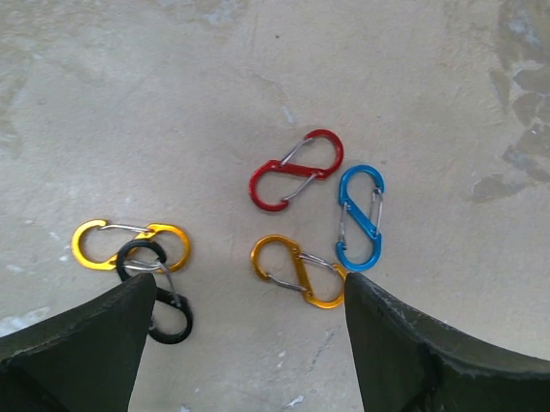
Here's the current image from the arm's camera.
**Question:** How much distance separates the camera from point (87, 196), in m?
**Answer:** Around 0.168 metres.

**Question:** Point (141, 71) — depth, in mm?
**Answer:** It's about 173 millimetres away.

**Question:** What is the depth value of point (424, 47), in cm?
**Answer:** It's 19.6 centimetres away.

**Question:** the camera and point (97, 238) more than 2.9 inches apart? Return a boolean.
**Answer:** true

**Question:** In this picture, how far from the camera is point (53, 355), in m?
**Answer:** Point (53, 355) sits about 0.075 metres away.

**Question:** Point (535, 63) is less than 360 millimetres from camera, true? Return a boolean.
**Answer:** true

